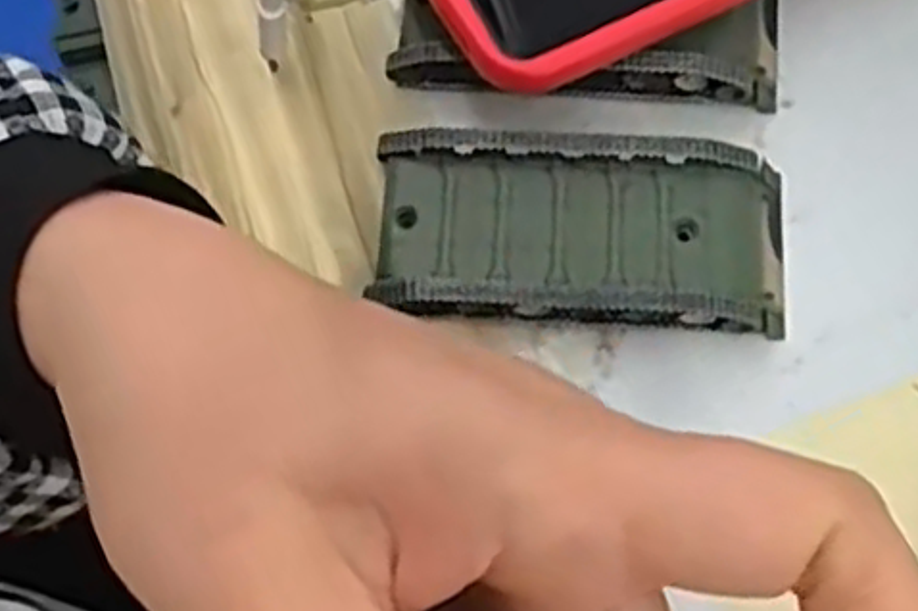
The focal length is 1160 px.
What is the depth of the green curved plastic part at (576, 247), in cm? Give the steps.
Endpoints: (381, 213), (782, 242)
True size ≈ 9.6 cm
Apparent size = sqrt((782 - 381)^2 + (242 - 213)^2) = 402 px
Distance = focal length * true size / apparent size = 1160 * 9.6 / 402 = 27.7 cm
